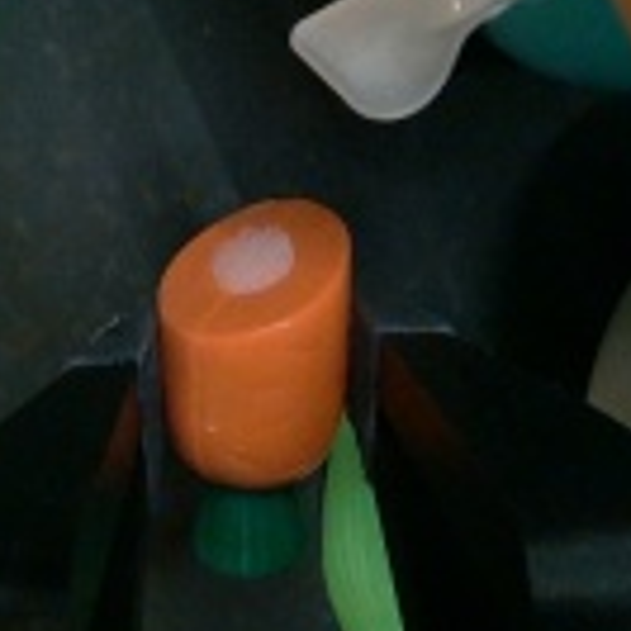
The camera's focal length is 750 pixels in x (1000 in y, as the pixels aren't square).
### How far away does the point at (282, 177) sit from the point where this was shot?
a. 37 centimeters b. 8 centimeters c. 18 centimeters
c

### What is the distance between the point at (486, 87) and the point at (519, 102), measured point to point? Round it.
1 centimeter.

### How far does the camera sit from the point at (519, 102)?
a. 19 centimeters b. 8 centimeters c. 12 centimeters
a

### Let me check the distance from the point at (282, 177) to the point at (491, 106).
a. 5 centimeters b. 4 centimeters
a

